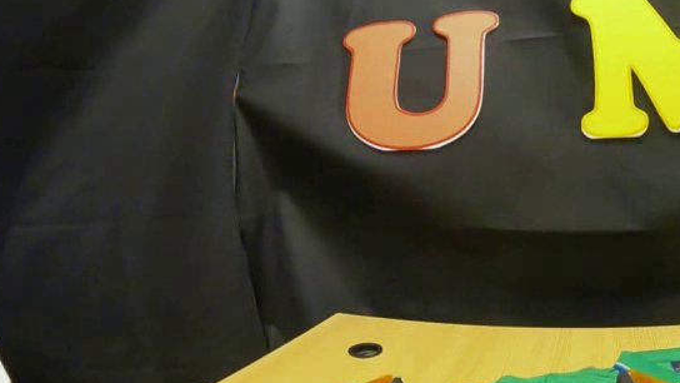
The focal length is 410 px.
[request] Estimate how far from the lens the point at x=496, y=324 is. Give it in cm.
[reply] 60.8 cm.
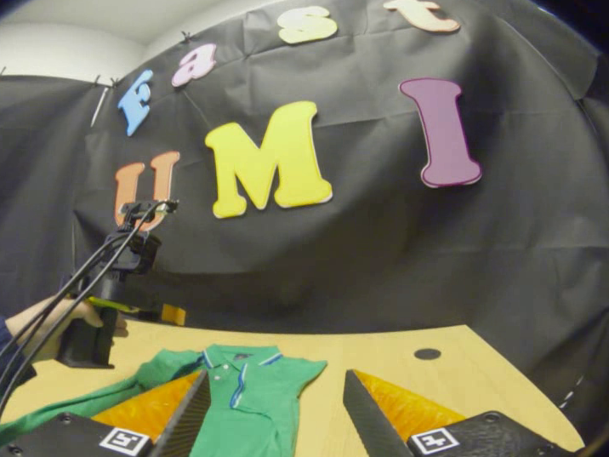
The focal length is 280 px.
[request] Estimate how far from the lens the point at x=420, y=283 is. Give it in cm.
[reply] 58.6 cm.
